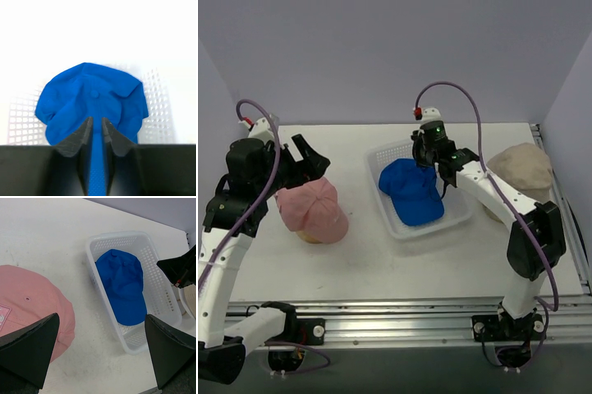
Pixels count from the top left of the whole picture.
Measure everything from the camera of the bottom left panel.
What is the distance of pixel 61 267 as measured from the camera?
49.6 cm

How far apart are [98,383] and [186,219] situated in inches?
32.19

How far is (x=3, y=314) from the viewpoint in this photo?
0.197 meters

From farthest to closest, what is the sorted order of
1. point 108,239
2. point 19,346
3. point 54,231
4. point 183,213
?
point 183,213 → point 54,231 → point 108,239 → point 19,346

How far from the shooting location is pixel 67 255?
513 millimetres

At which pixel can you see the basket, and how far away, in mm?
(96, 241), 454 mm

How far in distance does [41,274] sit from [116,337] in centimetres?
29.7

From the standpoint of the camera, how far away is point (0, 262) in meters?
0.426

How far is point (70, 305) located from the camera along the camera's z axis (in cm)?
27.5

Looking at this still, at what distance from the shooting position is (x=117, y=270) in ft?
1.608

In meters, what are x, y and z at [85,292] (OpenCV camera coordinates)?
(-0.040, -0.011, 0.512)

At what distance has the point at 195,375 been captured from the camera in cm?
6.1

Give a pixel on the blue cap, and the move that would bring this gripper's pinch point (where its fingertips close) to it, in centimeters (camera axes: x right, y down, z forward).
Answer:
(123,290), offset (7.5, -3.7, 34.3)

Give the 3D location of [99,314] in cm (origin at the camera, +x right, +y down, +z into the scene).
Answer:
(0.4, 6.1, 51.4)

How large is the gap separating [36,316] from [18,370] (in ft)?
0.444

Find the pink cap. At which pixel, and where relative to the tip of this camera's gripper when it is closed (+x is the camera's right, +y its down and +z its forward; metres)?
(18, 303), offset (-0.103, -0.009, 0.058)

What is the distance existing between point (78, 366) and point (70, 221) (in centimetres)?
45.8

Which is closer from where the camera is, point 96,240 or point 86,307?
point 96,240

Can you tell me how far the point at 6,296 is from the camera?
20.5cm

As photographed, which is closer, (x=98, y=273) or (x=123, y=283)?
(x=98, y=273)
